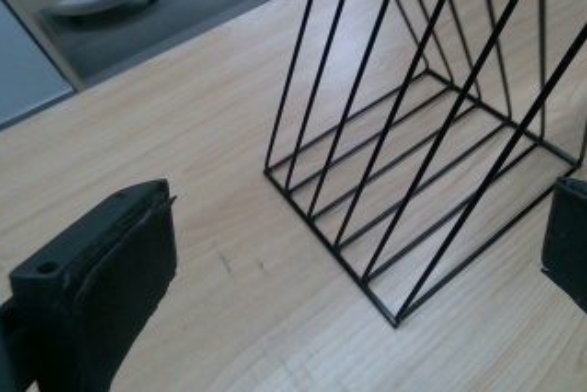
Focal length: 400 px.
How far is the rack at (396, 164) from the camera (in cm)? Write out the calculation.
Physical size ≈ 25.4 cm
Edge pixels: (282, 98), (573, 170)
Size in the image = √((573 − 282)² + (170 − 98)²) = 300 px
Depth = focal length × physical size ÷ size in the image = 400 × 25.4 ÷ 300 = 33.9 cm
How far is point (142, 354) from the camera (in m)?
0.258
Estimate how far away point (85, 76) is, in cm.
145.7
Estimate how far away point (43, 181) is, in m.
0.359
